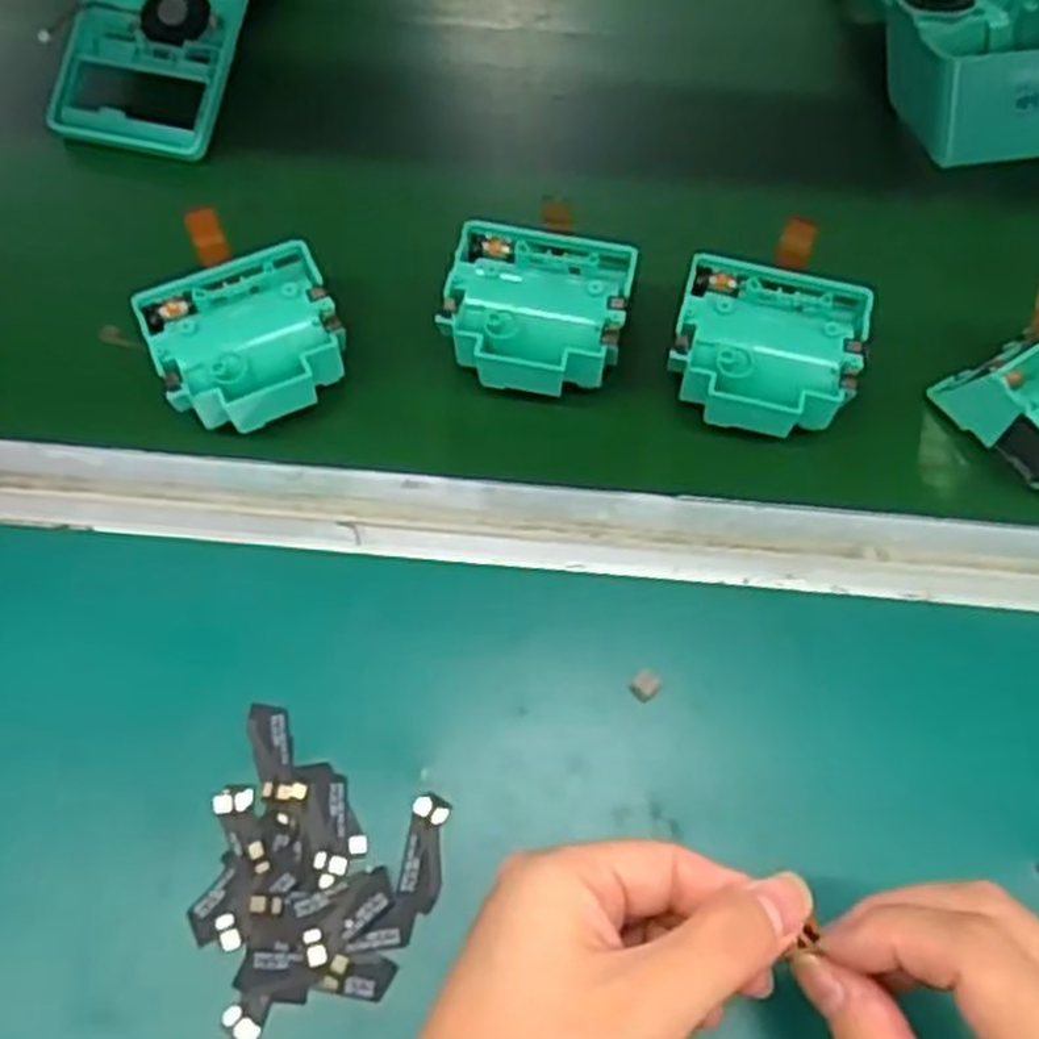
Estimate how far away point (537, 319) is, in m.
0.405
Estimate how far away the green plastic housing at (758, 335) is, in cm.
41.4
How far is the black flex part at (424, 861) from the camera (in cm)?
34.7
